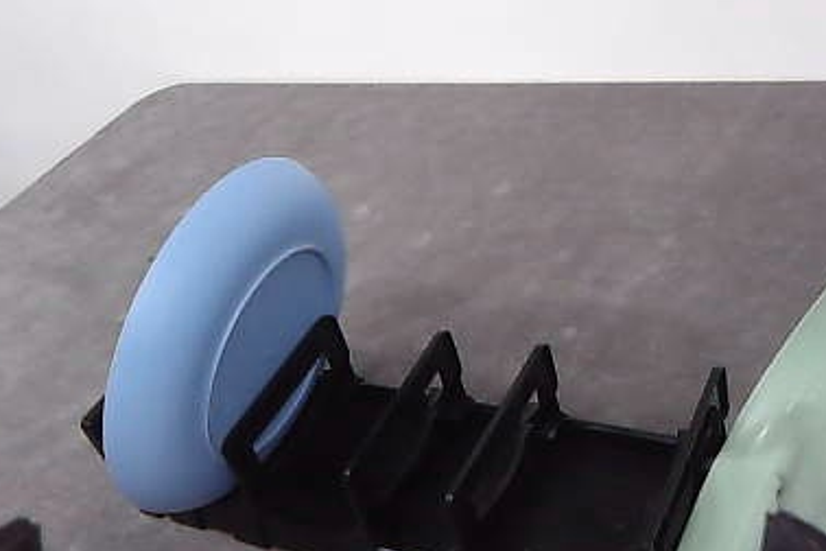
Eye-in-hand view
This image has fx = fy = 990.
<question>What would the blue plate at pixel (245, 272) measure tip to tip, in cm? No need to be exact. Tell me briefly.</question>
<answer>Roughly 19 centimetres.</answer>
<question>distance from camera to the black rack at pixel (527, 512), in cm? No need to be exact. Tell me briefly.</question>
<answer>Around 50 centimetres.</answer>
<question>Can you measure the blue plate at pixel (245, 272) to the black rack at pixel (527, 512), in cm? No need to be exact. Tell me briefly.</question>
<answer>About 19 centimetres apart.</answer>
